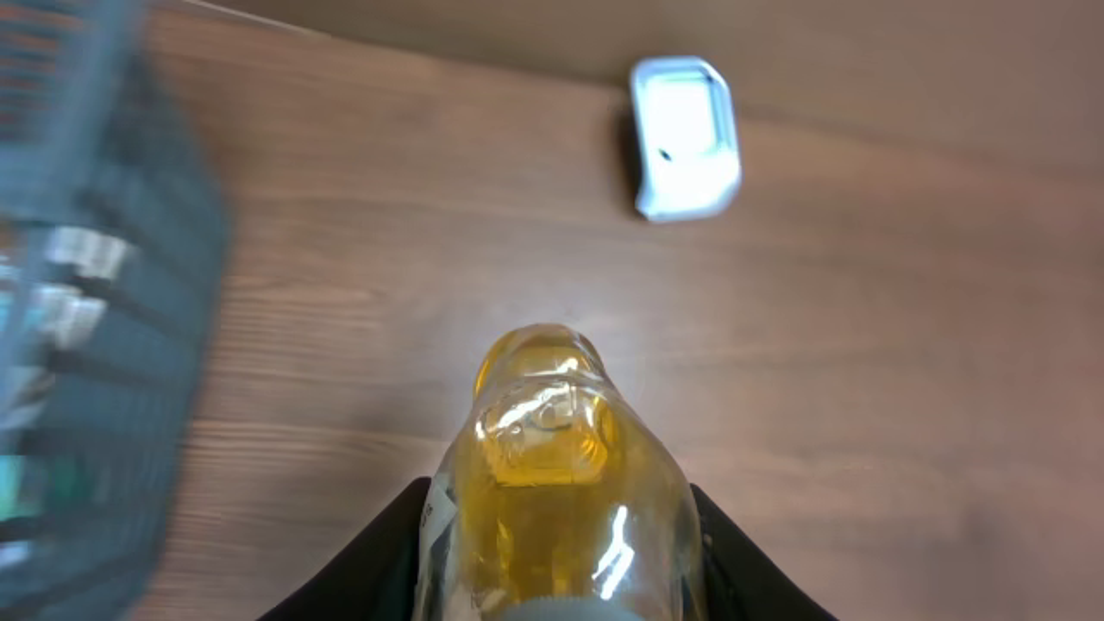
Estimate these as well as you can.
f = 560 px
length estimate for the small white box-shaped scanner: 15.2 cm
the small white box-shaped scanner distance from viewpoint: 51.7 cm
